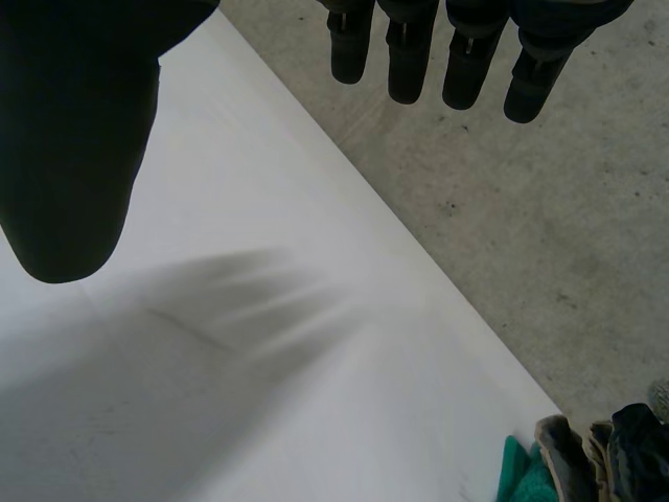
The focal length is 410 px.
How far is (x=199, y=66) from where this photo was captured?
46.6cm

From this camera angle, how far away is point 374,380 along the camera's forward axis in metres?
0.285

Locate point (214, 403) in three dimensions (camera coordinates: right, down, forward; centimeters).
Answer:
(-5.1, 6.9, 18.2)

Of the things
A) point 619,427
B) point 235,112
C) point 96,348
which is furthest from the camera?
point 235,112

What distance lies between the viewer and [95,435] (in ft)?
0.459

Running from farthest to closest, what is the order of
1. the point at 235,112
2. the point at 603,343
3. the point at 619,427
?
1. the point at 603,343
2. the point at 235,112
3. the point at 619,427

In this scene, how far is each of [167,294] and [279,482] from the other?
10.2 centimetres

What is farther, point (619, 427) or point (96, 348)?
point (619, 427)

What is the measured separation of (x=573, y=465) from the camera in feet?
0.971

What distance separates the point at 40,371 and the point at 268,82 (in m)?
0.610

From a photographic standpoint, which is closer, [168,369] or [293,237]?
[168,369]

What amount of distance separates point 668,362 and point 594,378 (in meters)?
0.088

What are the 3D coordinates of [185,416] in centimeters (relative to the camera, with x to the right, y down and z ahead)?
(-6.0, 6.9, 16.8)

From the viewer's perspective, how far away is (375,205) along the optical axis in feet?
2.032

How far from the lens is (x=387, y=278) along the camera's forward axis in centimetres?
43.9

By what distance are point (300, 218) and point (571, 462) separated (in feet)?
0.947

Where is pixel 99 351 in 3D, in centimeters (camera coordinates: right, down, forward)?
(-9.1, 4.1, 16.0)

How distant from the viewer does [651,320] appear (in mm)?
536

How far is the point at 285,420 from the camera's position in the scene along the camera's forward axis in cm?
20.4

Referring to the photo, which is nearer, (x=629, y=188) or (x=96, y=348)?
(x=96, y=348)

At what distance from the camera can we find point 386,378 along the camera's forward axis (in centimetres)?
29.8

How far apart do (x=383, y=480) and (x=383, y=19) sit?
659mm

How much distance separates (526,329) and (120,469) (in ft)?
1.935
